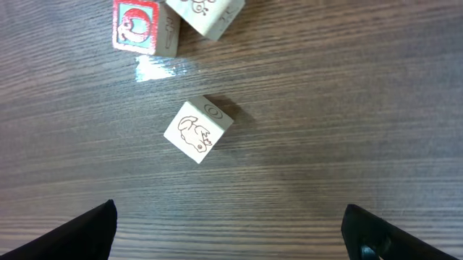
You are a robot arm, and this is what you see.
If the red-faced cube at (145, 20) were knocked straight sideways toward the closer of the photo's left and right edges, which edge would it head for, right or left? Format: JSON
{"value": "left"}
Which has less clearance from the photo's top edge, the red-faced cube at (145, 20) or the pale wooden cube at (198, 126)? Format: JSON
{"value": "the red-faced cube"}
